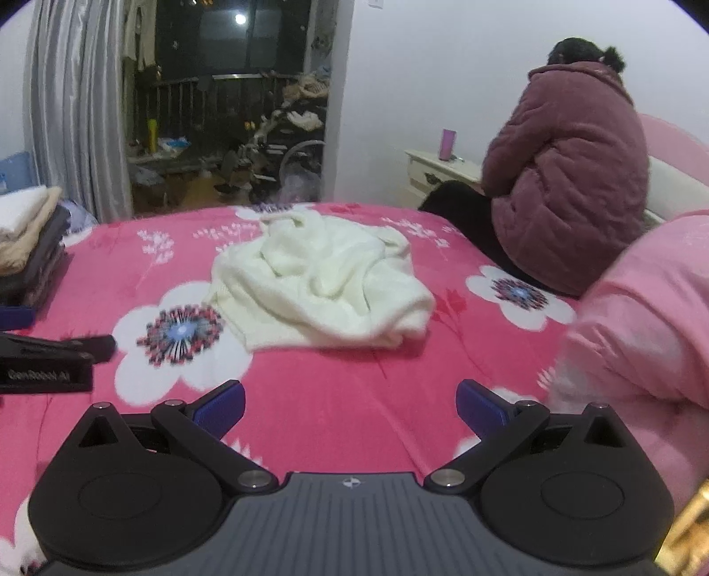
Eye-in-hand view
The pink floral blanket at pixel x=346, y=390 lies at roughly 37.3 cm from the camera.
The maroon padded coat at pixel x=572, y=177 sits 53.5 cm from the camera.
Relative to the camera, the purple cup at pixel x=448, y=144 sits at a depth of 138.8 cm.
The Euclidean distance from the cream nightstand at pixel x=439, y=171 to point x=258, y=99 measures 223.5 cm.
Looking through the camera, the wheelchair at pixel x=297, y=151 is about 192.5 cm away.
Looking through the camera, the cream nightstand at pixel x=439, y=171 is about 138.2 cm away.
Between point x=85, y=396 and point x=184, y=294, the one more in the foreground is point x=85, y=396.
